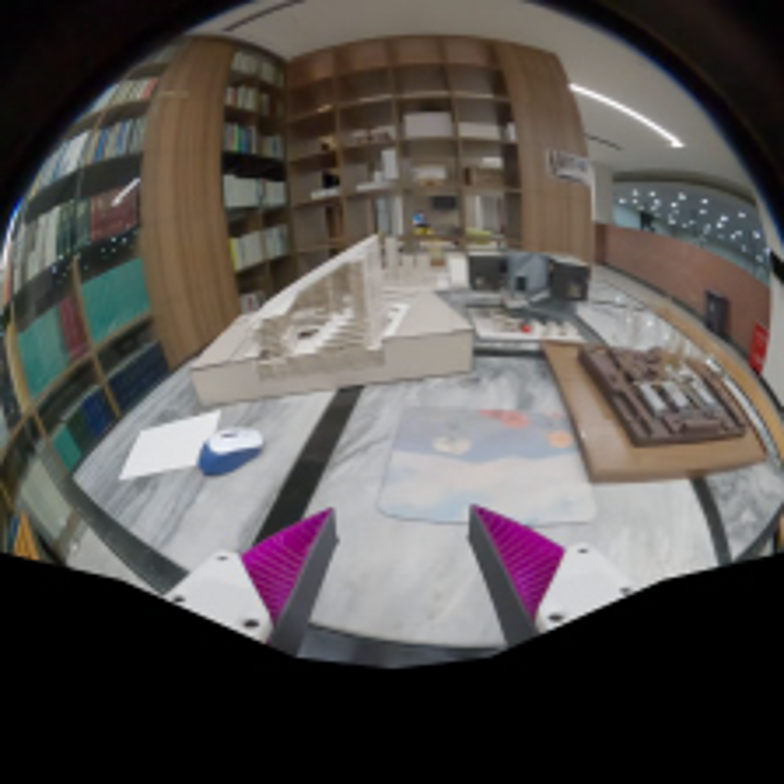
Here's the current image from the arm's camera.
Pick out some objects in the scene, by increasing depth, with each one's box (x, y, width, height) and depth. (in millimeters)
- colorful mouse pad: [378, 406, 217, 119]; 355 mm
- blue and white mouse: [200, 427, 62, 49]; 374 mm
- white paper sheet: [119, 410, 101, 70]; 430 mm
- white architectural model: [192, 238, 280, 168]; 501 mm

